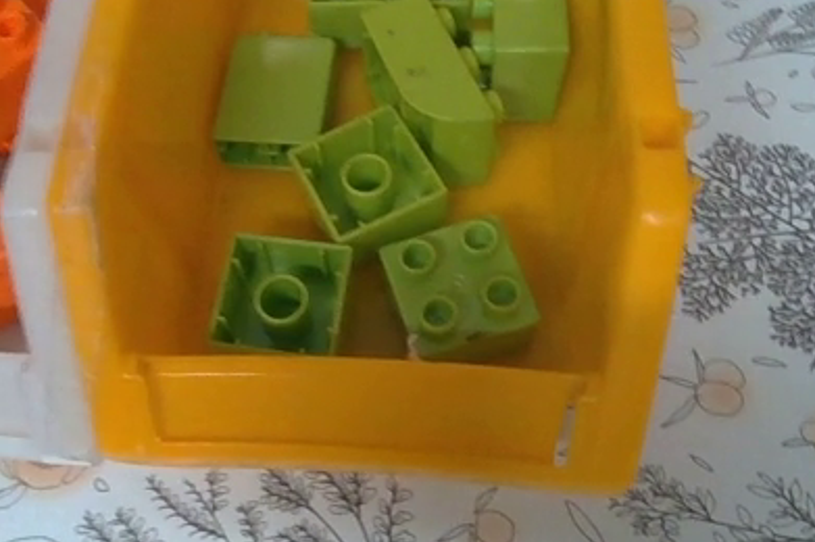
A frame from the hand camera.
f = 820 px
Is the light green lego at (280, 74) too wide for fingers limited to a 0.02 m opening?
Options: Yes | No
Yes
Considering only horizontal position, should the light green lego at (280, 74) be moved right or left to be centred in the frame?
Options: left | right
right
